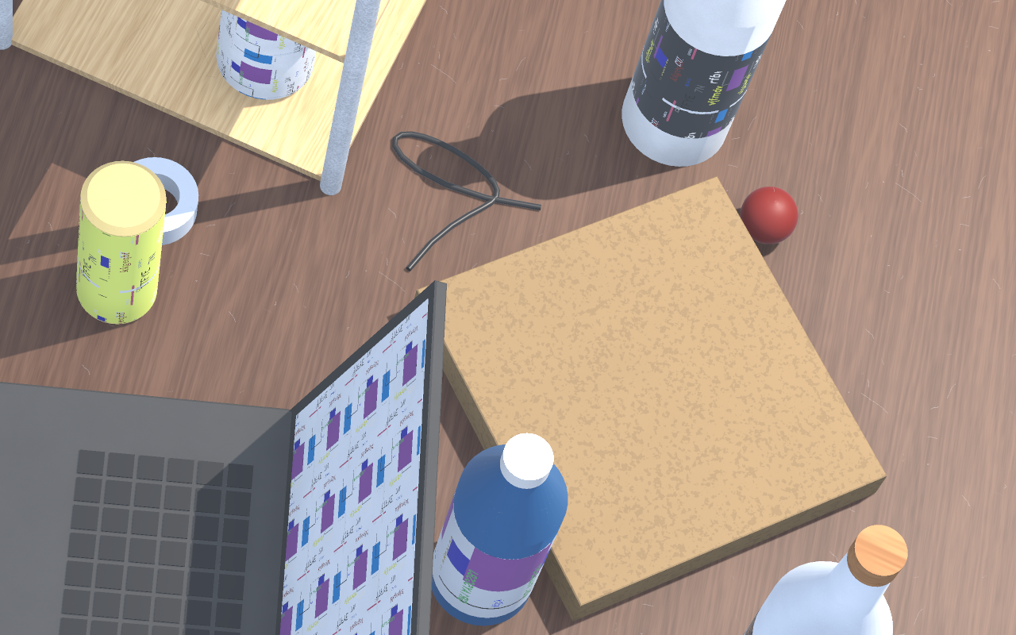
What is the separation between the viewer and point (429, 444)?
171.6cm

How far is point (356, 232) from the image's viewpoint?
2.011 meters

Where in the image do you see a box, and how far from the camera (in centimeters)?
[655, 392], 195.9 centimeters

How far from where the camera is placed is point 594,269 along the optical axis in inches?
78.43

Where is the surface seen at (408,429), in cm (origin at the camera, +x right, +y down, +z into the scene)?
(-5.8, 6.5, 174.5)

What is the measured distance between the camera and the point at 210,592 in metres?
1.870

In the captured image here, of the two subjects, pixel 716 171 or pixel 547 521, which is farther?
pixel 716 171

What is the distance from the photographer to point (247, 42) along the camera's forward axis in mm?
1972

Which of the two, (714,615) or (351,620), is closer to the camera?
(351,620)

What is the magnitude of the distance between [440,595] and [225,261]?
0.905ft

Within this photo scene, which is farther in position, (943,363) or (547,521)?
(943,363)

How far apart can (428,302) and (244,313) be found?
0.244 m

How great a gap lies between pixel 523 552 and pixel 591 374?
0.667 feet

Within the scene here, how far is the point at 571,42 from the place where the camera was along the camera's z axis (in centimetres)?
210.3

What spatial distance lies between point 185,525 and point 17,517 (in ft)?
0.345

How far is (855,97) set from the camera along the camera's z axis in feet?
6.953

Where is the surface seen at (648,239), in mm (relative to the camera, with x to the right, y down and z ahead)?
(95, -53, 2008)

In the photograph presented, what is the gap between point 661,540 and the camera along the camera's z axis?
191.3 centimetres
